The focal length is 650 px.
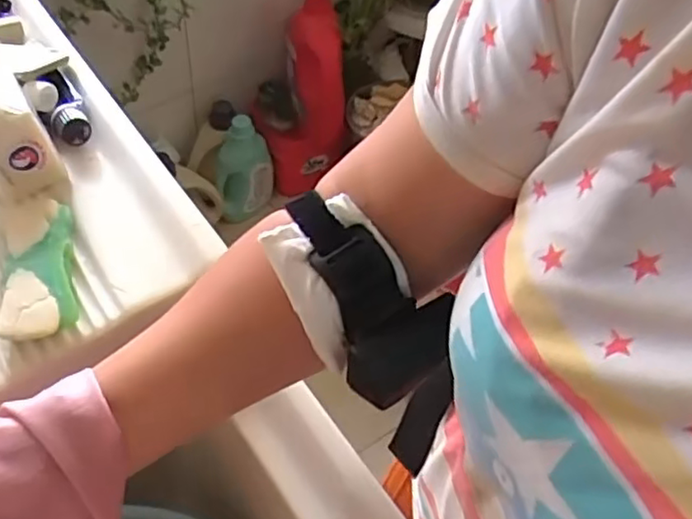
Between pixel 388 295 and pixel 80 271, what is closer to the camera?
pixel 388 295

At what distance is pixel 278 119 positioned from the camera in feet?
5.31

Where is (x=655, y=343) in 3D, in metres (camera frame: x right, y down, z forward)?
(0.095, 0.026, 0.224)

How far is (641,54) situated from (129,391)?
0.882 feet

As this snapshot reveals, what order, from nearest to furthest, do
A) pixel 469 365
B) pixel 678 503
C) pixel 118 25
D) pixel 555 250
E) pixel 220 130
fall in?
pixel 678 503
pixel 555 250
pixel 469 365
pixel 118 25
pixel 220 130

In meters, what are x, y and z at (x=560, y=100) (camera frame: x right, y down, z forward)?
(0.076, -0.058, 0.250)

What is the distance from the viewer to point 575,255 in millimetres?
237

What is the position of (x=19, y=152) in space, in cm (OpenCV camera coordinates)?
(-24.2, -8.0, 44.6)

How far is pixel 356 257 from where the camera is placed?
342mm

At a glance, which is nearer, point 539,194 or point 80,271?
point 539,194

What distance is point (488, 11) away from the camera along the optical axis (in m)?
0.26

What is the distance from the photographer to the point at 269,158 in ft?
5.56

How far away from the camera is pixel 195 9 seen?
4.559 feet

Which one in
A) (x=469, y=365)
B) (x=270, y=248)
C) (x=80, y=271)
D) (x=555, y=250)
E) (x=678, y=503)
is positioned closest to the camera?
(x=678, y=503)

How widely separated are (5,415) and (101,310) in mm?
116

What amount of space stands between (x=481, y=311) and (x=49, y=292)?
0.953ft

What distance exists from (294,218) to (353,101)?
1.36 meters

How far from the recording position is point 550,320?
245 millimetres

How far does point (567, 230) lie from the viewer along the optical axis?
0.787 ft

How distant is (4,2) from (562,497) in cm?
67.1

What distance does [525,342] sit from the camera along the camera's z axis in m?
0.25

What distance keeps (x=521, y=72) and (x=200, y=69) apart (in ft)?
4.68

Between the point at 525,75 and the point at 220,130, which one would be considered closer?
the point at 525,75
